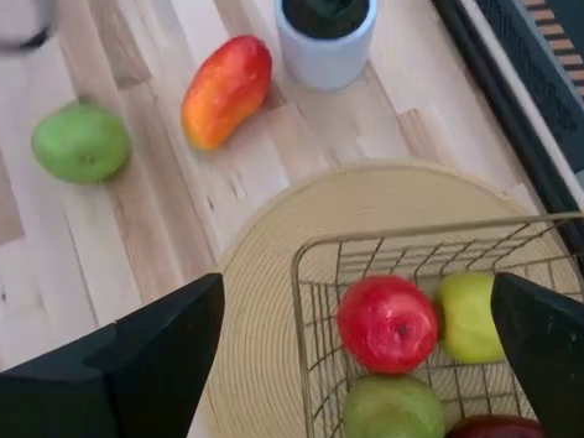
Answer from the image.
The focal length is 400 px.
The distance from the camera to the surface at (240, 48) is 38.4cm.
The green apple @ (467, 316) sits 30.3cm from the camera.
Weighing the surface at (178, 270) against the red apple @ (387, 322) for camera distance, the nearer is the red apple @ (387, 322).
